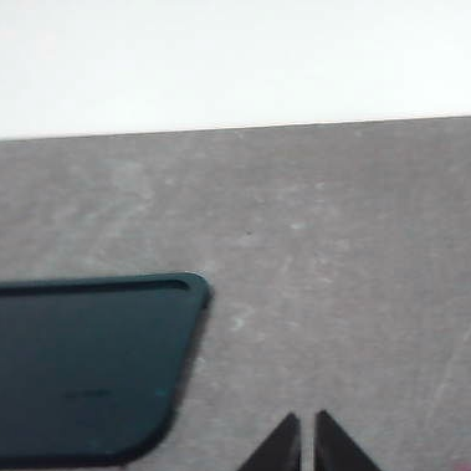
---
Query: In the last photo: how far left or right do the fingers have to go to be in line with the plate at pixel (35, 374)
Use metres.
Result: 0.154 to the left
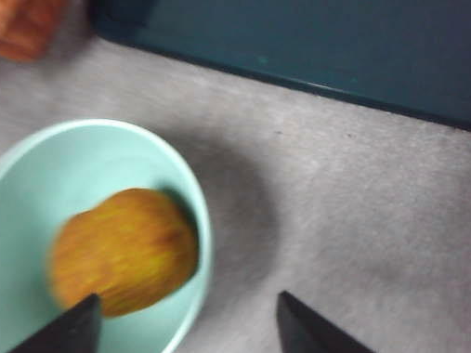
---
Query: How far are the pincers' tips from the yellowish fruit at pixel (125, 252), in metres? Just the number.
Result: 0.064
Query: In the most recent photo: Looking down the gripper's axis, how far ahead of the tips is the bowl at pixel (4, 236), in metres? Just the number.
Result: 0.082
